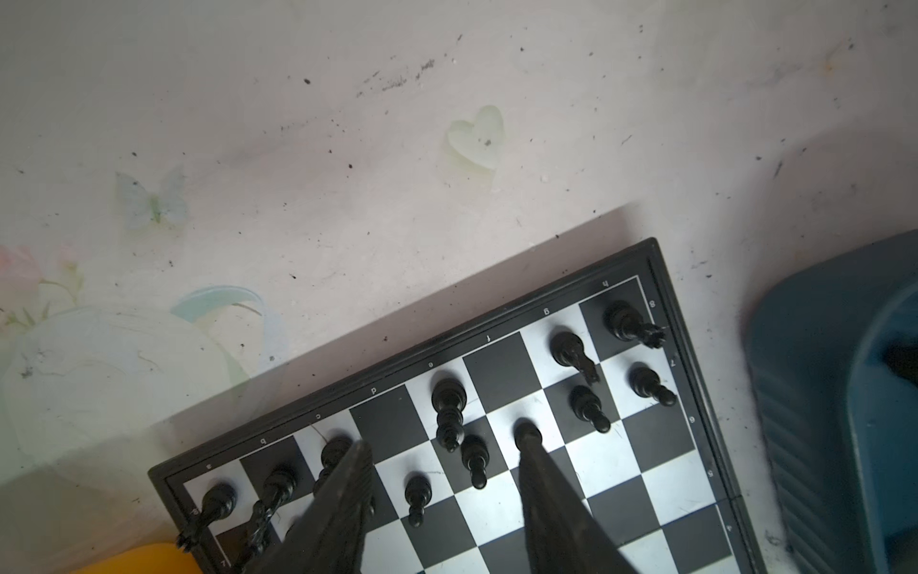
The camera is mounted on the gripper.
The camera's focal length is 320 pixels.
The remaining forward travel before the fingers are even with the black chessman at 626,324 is 81 millimetres.
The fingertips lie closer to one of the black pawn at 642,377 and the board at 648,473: the black pawn.
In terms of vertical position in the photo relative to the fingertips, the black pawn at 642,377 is further up.
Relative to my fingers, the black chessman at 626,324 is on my right.
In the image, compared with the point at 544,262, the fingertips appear lower.
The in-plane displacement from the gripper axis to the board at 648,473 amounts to 122 millimetres to the right and 98 millimetres down.
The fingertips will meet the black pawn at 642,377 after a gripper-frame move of 111 millimetres to the right, 40 millimetres down and 75 millimetres forward.
